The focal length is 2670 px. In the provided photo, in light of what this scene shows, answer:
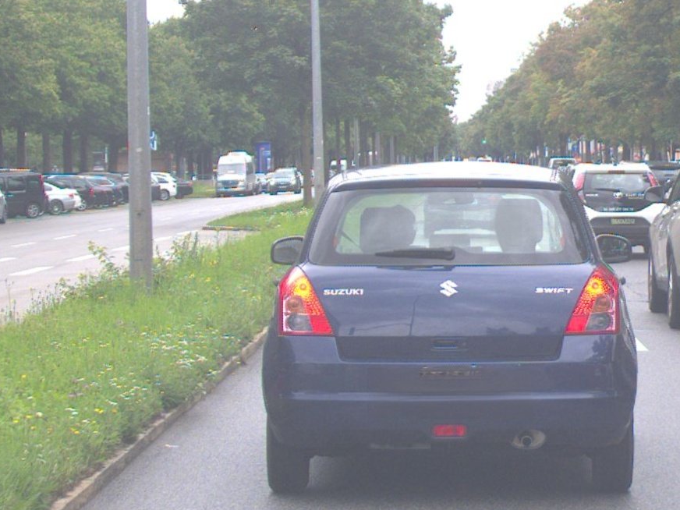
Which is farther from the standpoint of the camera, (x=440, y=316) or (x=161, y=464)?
(x=161, y=464)

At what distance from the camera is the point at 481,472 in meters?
11.6

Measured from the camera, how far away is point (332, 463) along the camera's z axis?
1119 centimetres

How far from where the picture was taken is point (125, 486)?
12225 millimetres

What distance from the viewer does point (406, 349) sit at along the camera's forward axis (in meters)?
11.1

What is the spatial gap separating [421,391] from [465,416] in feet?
0.72

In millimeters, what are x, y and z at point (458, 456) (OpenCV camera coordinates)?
(495, 837, 11160)

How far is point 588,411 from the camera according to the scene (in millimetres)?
11112

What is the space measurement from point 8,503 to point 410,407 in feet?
5.72

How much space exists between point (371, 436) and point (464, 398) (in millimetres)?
415

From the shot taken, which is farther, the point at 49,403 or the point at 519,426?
the point at 49,403

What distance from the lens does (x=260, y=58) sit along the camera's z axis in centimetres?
7057

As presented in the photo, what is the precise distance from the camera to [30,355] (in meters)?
15.8

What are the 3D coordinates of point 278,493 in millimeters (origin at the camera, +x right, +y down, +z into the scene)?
(-263, 1000, 11360)

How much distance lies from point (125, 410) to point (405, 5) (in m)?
59.8

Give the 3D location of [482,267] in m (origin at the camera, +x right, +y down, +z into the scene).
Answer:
(0.60, 0.05, 11.21)

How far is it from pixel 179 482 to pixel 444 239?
2466 millimetres

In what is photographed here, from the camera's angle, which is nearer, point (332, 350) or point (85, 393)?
point (332, 350)

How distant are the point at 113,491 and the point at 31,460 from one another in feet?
3.13

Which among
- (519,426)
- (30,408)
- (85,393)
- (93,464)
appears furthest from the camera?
(85,393)

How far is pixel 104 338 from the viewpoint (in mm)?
17074

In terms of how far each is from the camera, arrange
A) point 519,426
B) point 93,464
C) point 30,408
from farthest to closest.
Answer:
point 30,408
point 93,464
point 519,426

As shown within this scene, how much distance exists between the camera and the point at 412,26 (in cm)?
7244
